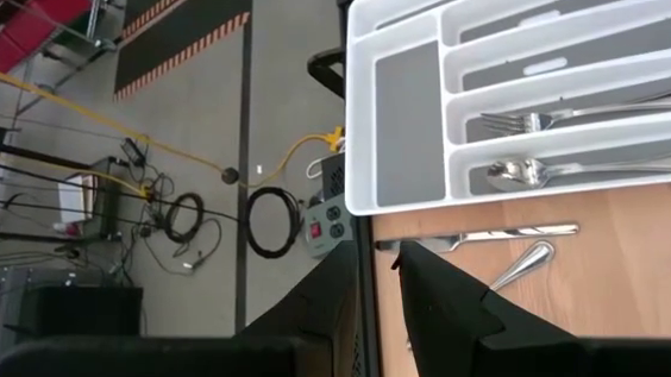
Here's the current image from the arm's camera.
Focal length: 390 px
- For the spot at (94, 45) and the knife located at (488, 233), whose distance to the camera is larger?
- the spot at (94, 45)
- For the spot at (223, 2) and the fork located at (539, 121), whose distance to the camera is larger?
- the spot at (223, 2)
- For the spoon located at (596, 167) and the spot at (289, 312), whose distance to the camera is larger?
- the spoon located at (596, 167)
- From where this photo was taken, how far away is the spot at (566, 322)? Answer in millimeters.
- 348 millimeters
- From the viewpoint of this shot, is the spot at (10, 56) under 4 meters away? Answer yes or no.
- yes
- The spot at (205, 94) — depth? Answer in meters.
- 2.287 meters
